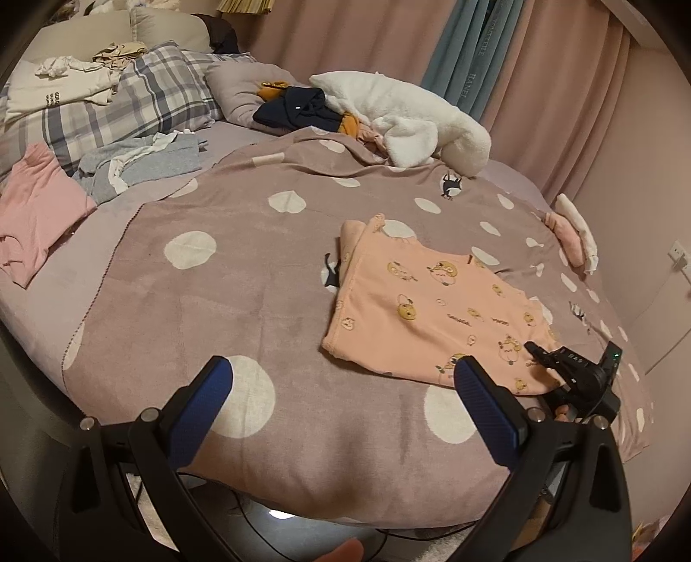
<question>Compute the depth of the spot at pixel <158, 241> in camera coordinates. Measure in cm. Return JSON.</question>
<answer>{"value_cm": 26}</answer>
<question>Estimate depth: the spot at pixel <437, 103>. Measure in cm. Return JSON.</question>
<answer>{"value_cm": 60}</answer>
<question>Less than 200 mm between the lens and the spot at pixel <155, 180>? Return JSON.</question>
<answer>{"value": false}</answer>
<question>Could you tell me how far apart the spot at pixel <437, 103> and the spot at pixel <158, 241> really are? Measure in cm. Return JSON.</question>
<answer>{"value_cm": 76}</answer>
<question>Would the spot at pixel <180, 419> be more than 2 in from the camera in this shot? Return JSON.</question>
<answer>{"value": true}</answer>
